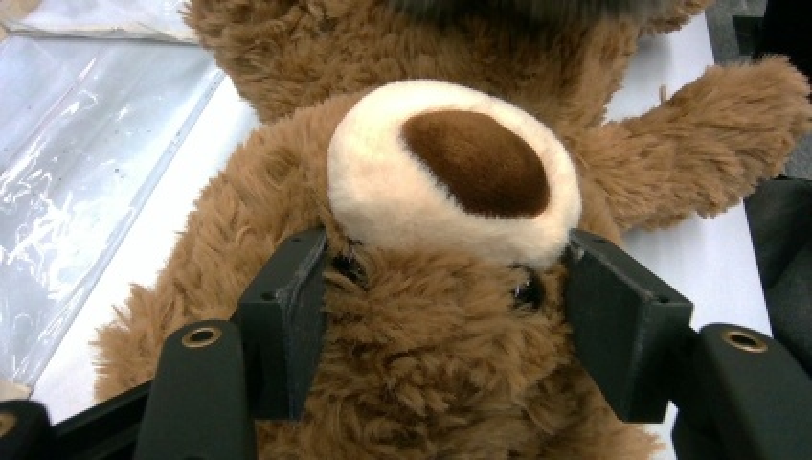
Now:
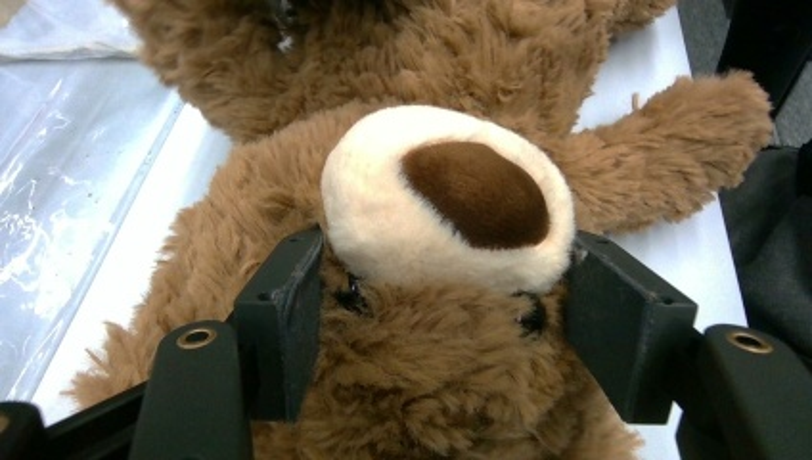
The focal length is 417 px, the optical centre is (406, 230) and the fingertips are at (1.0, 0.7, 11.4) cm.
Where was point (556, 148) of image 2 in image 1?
[578, 136]
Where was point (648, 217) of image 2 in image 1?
[679, 210]
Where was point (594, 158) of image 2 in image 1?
[619, 148]
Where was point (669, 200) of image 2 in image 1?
[702, 191]
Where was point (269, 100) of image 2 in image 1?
[300, 86]
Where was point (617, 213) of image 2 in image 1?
[645, 205]
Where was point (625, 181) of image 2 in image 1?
[653, 171]
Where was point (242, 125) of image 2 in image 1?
[271, 106]
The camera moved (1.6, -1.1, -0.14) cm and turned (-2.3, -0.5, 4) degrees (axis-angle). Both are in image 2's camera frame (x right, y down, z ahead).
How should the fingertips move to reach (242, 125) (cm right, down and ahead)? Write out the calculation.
Match in image 1: (271, 106)
Lens distortion: small
Without the rotation = (271, 106) rotated by (2.3, 0.5, -4) degrees = (264, 98)
Shift in y = 98 - 125 = -27 px
Pixels from centre = 98 - 230 = -132 px
Depth = (focal length * move down - pixels from centre * move ahead) / shift = (417 * (-1.1) - (-132) * (-0.14)) / (-27) = (-458.7 - 18.48) / (-27) = -477.18 / (-27) = 17.7 cm
Right of the camera = (x - centre x) * depth / focal length = (242 - 406) * 17.7 / 417 = -7.0 cm
Down from the camera = (y - centre y) * depth / focal length = (125 - 230) * 17.7 / 417 = -4.5 cm
From the fingertips = (right, down, depth) - fingertips = (-7.0, -4.5, 17.7) - (1.0, 0.7, 11.4) = (-8.0, -5.2, 6.3) cm
Would the fingertips close on that exact spot? no
